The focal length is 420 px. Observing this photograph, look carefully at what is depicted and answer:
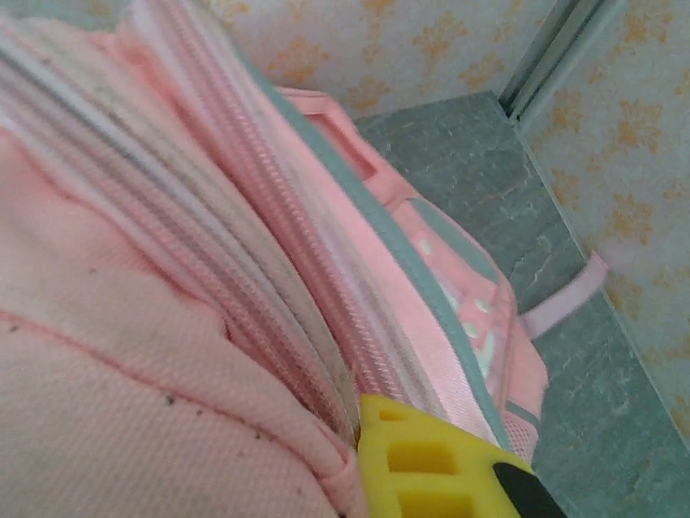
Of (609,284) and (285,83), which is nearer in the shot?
(285,83)

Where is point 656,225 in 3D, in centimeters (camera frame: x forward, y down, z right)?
(40.2, -2.9, 29.6)

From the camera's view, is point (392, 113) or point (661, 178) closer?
point (661, 178)

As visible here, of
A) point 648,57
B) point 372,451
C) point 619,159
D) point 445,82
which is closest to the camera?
point 372,451

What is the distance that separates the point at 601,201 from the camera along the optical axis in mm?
458

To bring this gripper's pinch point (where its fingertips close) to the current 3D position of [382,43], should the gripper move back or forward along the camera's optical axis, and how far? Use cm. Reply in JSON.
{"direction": "forward", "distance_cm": 30.8}

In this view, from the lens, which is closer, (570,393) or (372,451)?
(372,451)

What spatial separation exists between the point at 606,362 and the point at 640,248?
0.120 m

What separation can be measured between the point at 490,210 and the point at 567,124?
0.138 meters

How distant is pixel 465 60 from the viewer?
1.518 feet

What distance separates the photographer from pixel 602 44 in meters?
0.412

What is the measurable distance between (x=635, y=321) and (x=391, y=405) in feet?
1.561

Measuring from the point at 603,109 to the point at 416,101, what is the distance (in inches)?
7.79

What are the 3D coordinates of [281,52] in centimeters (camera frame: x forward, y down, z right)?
(37.2, -18.0, -6.0)

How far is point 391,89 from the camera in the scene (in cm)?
46.8

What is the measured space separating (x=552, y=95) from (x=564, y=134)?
0.048 metres

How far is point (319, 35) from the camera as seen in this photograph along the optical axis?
0.369 metres

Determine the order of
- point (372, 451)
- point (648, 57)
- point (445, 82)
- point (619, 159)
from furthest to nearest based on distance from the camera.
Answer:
1. point (445, 82)
2. point (619, 159)
3. point (648, 57)
4. point (372, 451)

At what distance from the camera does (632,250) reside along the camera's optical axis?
17.12 inches

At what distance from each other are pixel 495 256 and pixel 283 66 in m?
0.285

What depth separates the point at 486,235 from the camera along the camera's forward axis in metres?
0.455

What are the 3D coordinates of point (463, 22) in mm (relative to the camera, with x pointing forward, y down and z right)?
(409, -228, 111)

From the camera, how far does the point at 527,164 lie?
49.5 centimetres

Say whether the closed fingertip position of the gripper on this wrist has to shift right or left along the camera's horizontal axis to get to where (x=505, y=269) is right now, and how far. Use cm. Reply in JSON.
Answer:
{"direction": "right", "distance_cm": 16.4}

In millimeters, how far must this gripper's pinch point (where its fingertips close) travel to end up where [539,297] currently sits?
396

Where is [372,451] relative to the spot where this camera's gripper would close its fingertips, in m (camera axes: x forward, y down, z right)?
(-0.027, -0.004, 0.003)

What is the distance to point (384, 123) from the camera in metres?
0.495
